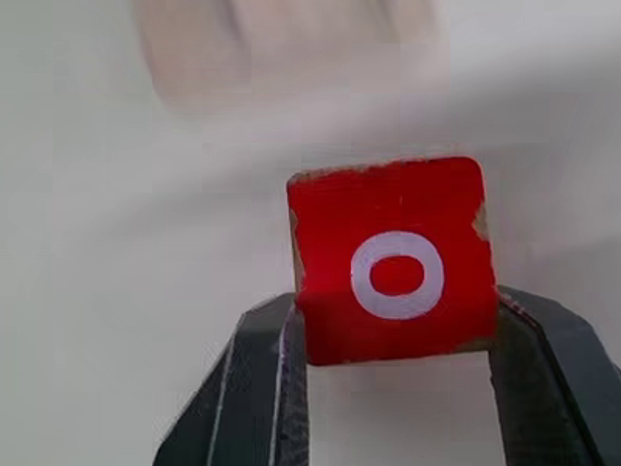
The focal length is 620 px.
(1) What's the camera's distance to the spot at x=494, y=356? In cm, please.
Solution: 9.0 centimetres.
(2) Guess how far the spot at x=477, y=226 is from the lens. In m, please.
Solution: 0.093 metres.
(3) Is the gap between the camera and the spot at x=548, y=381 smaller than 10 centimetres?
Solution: Yes.
